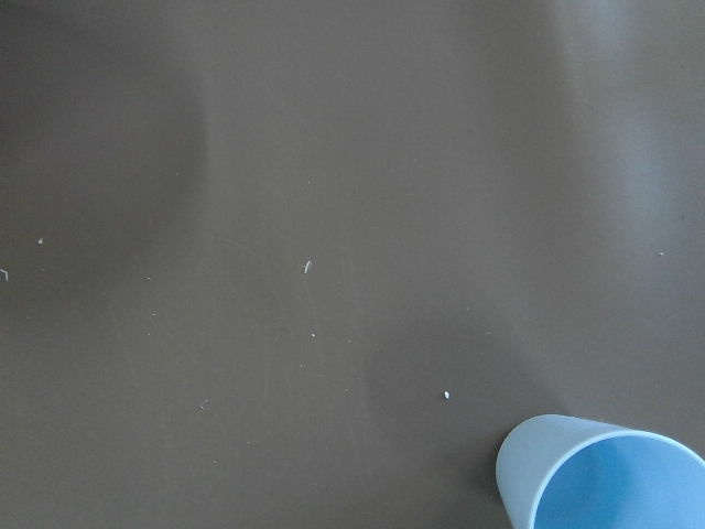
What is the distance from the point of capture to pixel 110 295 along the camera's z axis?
273 millimetres

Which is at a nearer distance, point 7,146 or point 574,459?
point 574,459

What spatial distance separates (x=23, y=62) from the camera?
0.29 meters

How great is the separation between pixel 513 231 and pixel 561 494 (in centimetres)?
13.7

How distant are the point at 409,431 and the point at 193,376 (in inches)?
4.58

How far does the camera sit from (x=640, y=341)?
0.885 feet

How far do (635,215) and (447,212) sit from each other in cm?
10.1

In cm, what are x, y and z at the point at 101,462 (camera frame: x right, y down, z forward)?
(-13.0, 10.1, 26.4)

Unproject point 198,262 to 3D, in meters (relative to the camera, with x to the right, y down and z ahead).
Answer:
(-0.083, -0.003, 0.274)

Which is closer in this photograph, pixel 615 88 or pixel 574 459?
pixel 574 459

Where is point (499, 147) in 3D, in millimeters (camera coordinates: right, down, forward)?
(80, -66, 280)

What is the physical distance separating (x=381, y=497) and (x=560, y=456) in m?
0.10

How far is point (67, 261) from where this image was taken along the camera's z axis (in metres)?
0.28

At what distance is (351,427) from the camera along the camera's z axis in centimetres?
26.6

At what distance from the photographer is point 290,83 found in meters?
0.28

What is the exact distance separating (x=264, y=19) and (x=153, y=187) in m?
0.11

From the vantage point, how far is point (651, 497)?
0.736 feet

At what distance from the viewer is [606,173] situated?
0.914 ft

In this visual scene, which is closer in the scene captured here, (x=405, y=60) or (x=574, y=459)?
(x=574, y=459)

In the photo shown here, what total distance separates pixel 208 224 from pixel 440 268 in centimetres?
12.7

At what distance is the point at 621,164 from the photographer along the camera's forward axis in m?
0.28
